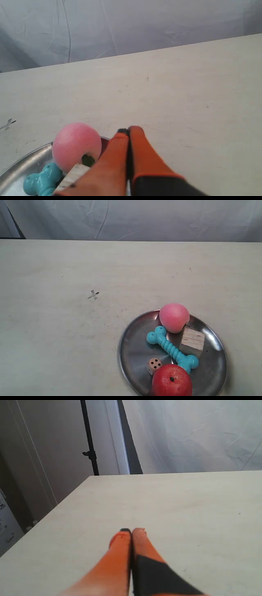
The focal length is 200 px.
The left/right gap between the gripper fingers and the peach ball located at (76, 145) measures 76 mm to the left.
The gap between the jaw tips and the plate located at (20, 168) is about 330 mm.
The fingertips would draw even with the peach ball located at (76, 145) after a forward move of 146 mm.
